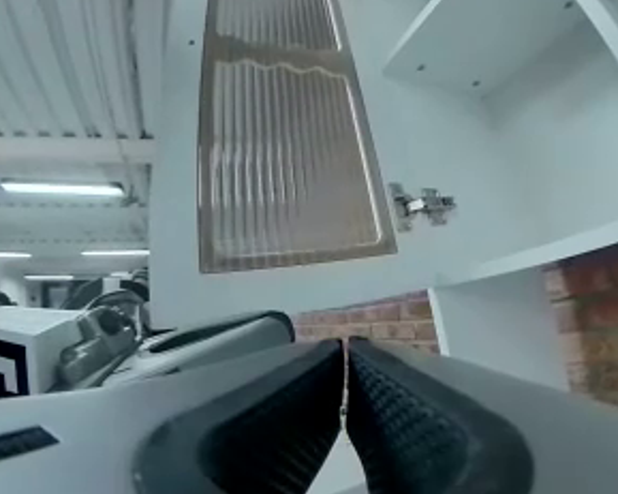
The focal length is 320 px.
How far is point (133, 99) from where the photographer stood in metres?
2.272

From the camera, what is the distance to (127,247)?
4551 millimetres

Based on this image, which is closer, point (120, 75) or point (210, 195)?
point (210, 195)

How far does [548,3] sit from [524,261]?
1.171 ft

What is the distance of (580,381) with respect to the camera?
1.507 ft

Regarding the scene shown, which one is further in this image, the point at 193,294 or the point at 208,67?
the point at 208,67

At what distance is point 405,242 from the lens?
14.58 inches

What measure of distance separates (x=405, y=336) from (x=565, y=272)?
1.827ft

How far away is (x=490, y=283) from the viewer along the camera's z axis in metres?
0.412

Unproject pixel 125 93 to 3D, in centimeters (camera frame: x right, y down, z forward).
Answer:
(-145.9, -111.2, 216.7)

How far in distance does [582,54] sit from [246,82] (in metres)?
0.485

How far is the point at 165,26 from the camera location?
1.639 m

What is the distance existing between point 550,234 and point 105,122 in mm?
3191

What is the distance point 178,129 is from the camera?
0.313 meters

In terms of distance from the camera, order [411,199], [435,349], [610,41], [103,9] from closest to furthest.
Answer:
[610,41], [411,199], [435,349], [103,9]

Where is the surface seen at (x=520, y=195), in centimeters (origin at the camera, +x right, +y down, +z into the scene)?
(35.2, -7.3, 46.6)

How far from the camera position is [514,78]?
43.5 cm

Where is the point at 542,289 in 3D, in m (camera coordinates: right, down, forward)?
(0.371, 0.086, 0.454)

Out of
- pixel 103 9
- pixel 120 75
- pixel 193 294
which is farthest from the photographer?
pixel 120 75

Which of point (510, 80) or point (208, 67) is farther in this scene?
point (510, 80)

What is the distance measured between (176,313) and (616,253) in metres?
0.601

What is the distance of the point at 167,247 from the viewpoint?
0.290m

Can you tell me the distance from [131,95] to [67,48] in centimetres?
62.3
